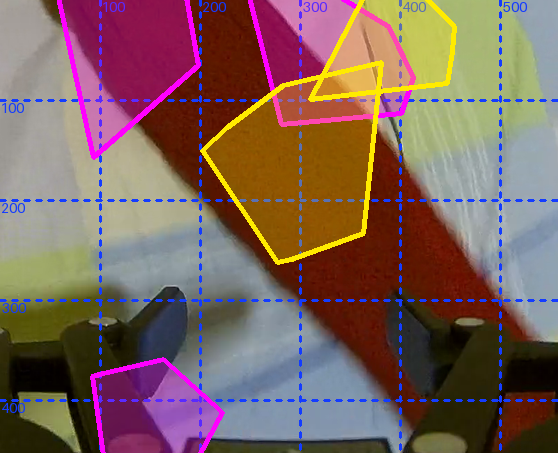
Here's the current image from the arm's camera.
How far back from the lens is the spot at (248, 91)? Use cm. 21.3 cm
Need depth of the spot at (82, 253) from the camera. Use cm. 17.9 cm
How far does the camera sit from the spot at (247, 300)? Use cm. 21.1 cm
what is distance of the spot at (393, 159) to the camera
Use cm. 24.8 cm
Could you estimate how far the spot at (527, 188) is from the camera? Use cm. 32.0 cm
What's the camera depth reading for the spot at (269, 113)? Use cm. 21.7 cm
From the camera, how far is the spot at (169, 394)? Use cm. 18.9 cm
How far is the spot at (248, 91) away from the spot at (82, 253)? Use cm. 9.5 cm
